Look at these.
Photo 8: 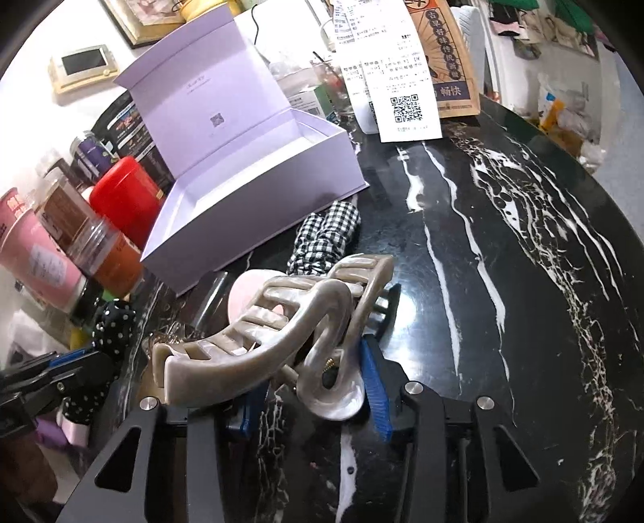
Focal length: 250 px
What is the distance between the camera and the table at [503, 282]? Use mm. 115
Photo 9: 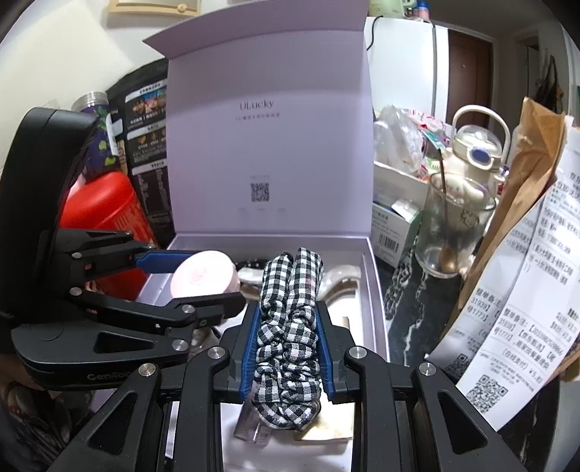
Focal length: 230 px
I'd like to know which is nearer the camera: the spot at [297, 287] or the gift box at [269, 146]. spot at [297, 287]
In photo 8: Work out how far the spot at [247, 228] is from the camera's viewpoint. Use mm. 209
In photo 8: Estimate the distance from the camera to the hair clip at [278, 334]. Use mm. 79
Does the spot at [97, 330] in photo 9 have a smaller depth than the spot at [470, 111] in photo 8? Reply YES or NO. YES
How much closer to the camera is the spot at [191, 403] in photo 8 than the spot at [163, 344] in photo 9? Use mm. 20
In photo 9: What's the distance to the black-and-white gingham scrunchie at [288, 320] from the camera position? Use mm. 103
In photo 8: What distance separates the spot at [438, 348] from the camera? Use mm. 112
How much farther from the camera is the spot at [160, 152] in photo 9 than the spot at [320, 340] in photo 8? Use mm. 142
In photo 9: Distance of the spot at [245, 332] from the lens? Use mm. 89
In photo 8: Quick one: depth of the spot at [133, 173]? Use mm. 263
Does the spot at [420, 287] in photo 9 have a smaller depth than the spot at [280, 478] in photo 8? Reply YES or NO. NO
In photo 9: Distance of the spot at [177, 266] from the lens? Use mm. 166
